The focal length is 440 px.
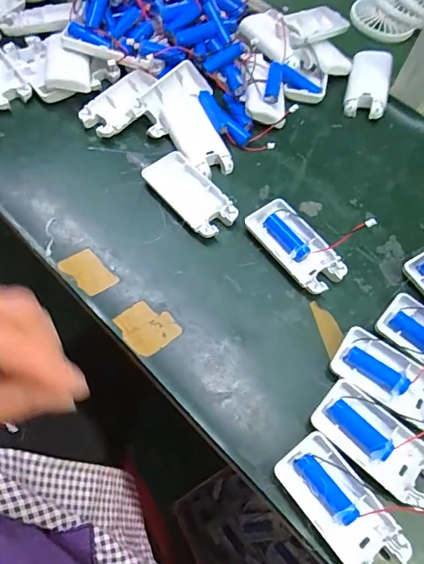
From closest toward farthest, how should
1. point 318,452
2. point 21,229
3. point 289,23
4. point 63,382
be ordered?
point 63,382
point 318,452
point 21,229
point 289,23

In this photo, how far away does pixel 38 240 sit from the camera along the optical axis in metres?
0.38

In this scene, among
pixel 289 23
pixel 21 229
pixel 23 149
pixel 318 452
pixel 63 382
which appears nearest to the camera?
pixel 63 382

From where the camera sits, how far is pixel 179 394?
330 millimetres

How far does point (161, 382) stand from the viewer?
33.4cm

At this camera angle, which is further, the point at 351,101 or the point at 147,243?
the point at 351,101

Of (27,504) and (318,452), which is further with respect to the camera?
(27,504)

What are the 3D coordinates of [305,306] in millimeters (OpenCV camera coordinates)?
(80, 21, 374)

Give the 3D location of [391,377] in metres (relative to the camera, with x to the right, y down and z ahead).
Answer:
(0.139, 0.074, 0.340)

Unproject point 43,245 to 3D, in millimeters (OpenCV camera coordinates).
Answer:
(-146, -32, 379)

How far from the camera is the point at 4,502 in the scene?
0.38 meters

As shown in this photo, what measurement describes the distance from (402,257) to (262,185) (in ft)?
0.48

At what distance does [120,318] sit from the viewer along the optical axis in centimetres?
35.4

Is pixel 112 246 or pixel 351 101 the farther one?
pixel 351 101

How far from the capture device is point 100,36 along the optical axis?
1.468 ft

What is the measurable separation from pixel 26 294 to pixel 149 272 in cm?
16.4

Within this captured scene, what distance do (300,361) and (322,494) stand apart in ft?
0.32

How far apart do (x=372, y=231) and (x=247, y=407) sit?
7.99 inches

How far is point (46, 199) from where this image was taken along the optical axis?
40.2 centimetres

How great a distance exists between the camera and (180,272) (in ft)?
1.25

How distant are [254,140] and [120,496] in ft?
1.46

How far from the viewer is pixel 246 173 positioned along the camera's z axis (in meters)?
0.43

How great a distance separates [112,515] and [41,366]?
0.38 m
